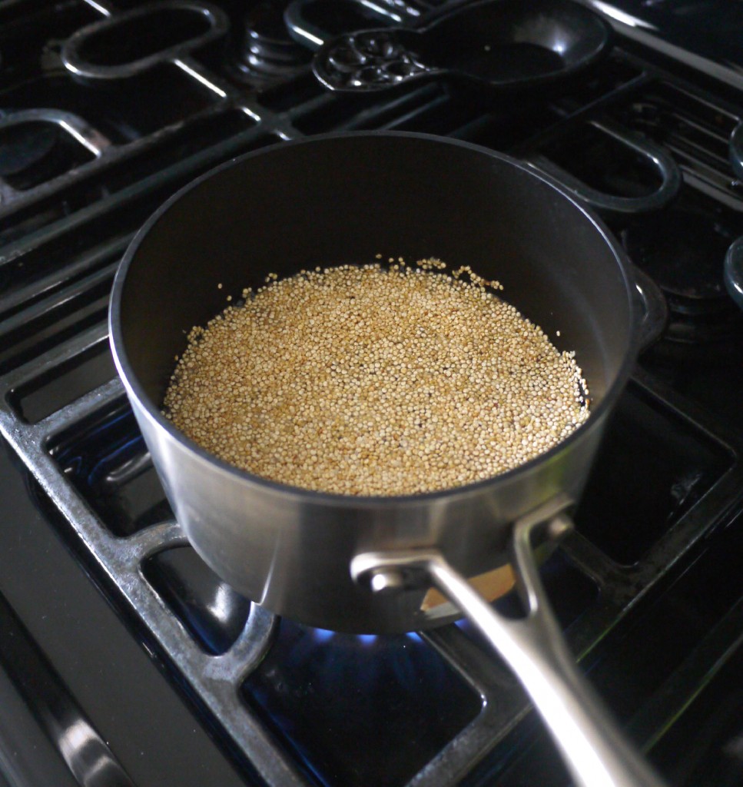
### How wide must the gripper open to fit around the metal pot rim? (Unit: cm) Just the number.
18.5

### Give me the range from the camera to the metal pot rim. (Unit: cm) Just the number.
40.7

